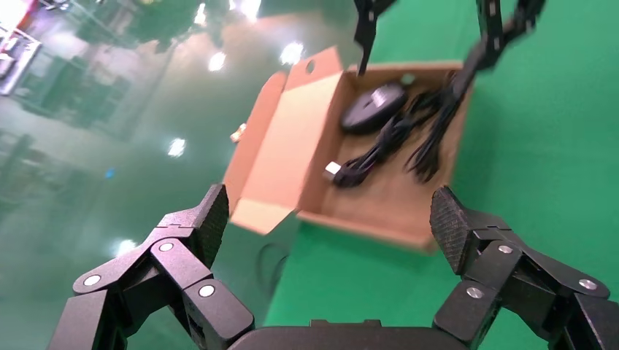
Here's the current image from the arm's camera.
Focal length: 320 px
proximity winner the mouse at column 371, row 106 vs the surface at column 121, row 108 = the mouse at column 371, row 106
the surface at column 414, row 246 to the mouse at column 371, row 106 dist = 0.2 m
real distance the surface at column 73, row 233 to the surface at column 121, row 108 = 1.0 m
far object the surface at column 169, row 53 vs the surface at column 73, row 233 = the surface at column 169, row 53
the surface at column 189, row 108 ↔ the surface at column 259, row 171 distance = 1.7 m
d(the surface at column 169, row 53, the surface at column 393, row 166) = 2.6 m
